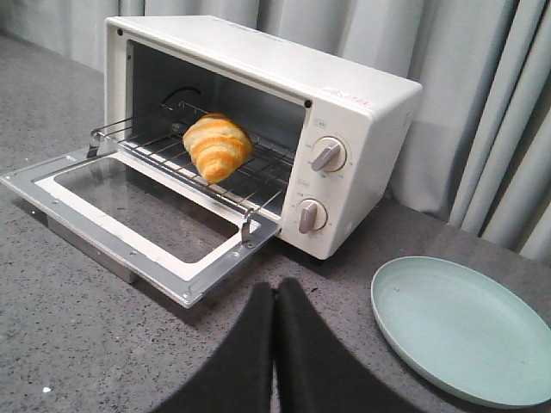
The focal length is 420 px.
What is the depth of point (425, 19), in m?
0.624
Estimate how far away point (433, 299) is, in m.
0.496
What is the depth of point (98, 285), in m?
0.419
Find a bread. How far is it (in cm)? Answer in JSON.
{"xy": [219, 145], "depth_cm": 49.0}
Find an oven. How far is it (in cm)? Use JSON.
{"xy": [325, 118], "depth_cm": 41.4}
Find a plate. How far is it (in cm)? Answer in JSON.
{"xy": [463, 331], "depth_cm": 46.0}
